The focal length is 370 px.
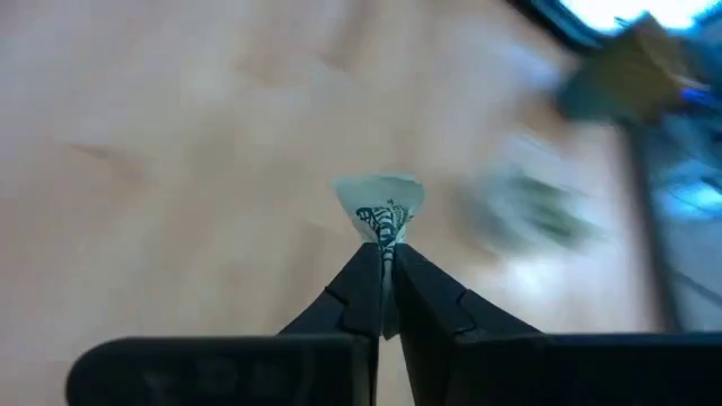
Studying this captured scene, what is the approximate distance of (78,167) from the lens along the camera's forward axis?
171 mm

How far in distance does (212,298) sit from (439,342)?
0.467 ft

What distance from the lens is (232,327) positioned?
0.178 metres

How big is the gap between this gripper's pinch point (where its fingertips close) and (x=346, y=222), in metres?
0.122

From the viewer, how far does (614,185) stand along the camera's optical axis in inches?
16.32

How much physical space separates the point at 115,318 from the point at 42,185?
0.222ft

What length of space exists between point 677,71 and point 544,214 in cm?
23.2

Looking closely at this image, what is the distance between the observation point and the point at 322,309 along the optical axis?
6.8 centimetres

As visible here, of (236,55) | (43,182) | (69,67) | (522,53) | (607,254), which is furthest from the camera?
(522,53)

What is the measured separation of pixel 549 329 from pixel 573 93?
28.6cm

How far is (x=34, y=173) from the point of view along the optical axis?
0.162 m

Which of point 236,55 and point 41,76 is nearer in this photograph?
point 41,76

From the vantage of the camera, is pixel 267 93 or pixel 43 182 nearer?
pixel 43 182

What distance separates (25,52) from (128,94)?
0.149ft

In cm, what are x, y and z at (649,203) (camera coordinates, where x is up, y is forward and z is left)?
(-0.3, 44.1, -35.2)

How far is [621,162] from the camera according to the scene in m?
0.443

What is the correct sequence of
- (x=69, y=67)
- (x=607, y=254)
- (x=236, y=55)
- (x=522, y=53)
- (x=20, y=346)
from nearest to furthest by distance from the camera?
(x=20, y=346) → (x=69, y=67) → (x=236, y=55) → (x=607, y=254) → (x=522, y=53)

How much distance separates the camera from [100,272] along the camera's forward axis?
16.1 cm

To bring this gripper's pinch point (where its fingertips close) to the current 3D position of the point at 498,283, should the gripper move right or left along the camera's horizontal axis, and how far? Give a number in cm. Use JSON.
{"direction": "right", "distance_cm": 9.4}

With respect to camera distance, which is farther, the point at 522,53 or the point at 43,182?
the point at 522,53

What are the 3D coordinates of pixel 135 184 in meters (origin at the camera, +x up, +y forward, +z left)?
(0.008, 0.180, 0.109)

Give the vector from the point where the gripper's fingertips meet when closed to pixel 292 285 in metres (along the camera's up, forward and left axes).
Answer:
(-0.027, 0.091, 0.046)

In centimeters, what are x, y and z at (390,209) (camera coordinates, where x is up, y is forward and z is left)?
(-0.2, 11.2, -1.0)

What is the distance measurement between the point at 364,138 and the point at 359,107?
2.5 centimetres

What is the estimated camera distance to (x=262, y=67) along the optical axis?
0.241 metres

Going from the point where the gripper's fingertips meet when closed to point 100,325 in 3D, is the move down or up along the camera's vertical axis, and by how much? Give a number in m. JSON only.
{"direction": "down", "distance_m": 0.034}

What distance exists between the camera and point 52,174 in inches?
6.49
